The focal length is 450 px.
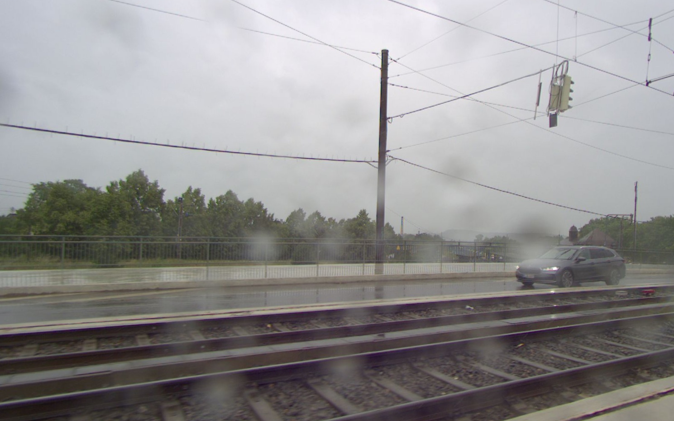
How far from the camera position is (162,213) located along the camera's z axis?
66983 millimetres

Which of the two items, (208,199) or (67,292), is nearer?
(67,292)

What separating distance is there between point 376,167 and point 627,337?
18476 millimetres

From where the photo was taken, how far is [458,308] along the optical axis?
8.92 meters

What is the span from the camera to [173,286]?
47.4 ft

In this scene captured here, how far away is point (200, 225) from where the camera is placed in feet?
227

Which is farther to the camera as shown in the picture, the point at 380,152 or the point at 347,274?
the point at 380,152

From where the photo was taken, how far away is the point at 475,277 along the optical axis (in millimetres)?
20468

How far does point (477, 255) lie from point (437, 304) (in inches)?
722

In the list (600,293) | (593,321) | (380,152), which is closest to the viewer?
(593,321)

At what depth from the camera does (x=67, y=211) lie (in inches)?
1886

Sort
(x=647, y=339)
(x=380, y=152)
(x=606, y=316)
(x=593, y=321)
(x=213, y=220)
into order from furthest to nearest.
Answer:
1. (x=213, y=220)
2. (x=380, y=152)
3. (x=606, y=316)
4. (x=593, y=321)
5. (x=647, y=339)

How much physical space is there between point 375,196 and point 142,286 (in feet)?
43.6

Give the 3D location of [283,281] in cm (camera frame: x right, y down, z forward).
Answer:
(-192, 246, 1612)

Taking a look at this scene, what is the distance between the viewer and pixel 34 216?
48512 millimetres

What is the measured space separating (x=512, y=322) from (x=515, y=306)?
1555 millimetres

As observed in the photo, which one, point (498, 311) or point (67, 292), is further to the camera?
point (67, 292)

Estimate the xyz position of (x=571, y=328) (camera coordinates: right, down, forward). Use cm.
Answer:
(365, 177, 666)

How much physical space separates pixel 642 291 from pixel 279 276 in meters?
11.5

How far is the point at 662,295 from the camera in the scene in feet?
35.1

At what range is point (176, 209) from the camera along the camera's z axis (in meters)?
68.7

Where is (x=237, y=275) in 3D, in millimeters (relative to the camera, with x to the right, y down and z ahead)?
(-3390, 2159, 15492)

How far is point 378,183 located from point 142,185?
46.5 meters
